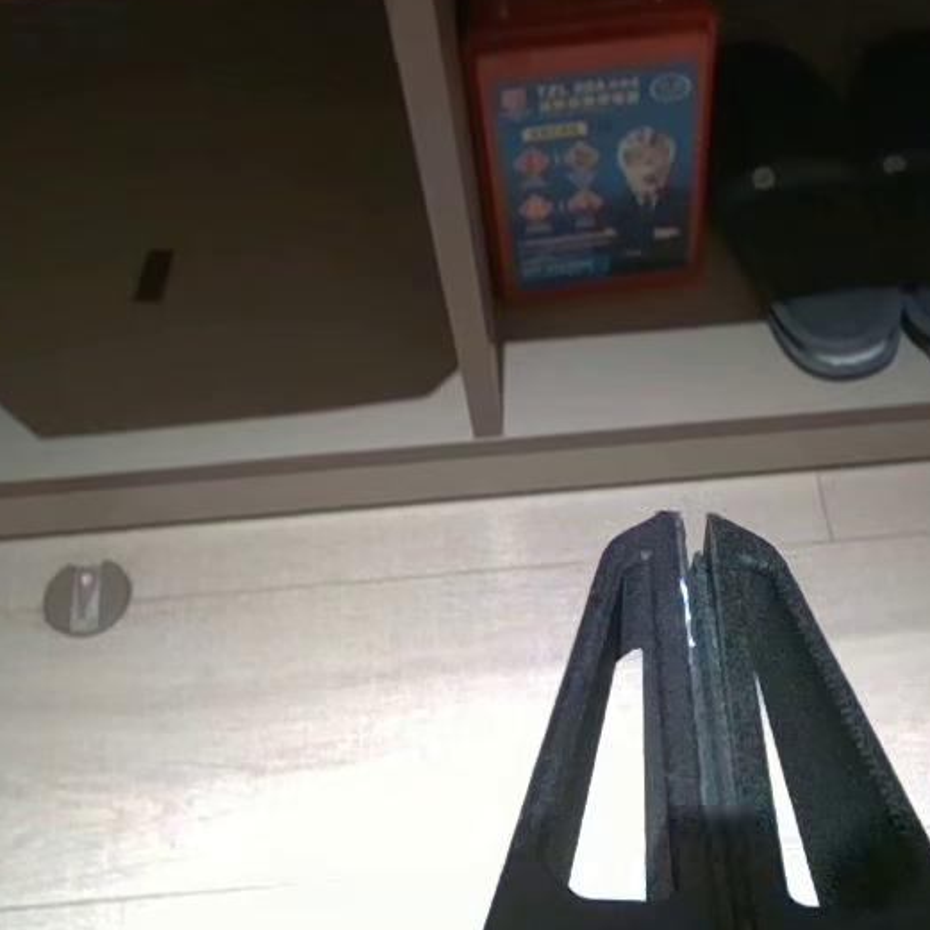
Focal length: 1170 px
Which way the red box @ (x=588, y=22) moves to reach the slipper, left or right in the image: right.
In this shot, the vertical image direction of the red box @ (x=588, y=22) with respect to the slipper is up.
